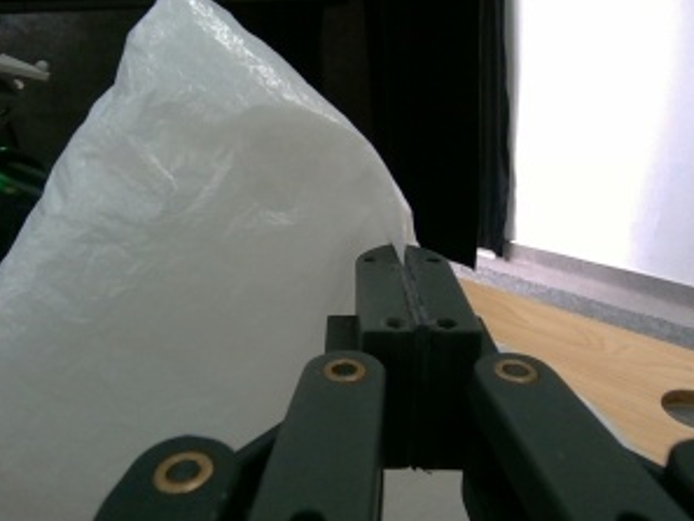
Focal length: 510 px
Operator: Is the surface at (x=681, y=87) more in the foreground than the surface at (x=174, y=108)? Answer yes or no.
Robot: no
Operator: How far back from the lens is the bag at (x=176, y=269), in centimetres? A rough figure will do.
Robot: 13
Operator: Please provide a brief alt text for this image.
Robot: Robotic gripper holding translucent white plastic
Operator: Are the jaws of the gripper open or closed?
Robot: The jaws of the gripper are closed, with their tips brought together.
Operator: Find which of the surface at (x=508, y=421) and the surface at (x=87, y=108) lies farther from the camera.
Robot: surface at (x=87, y=108)
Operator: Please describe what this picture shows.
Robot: A dark robotic gripper with brass-coloured rings at its joints holds the edge of a translucent white plastic sheet or bag, with a light wooden surface and a dark curtain-like backdrop behind it.
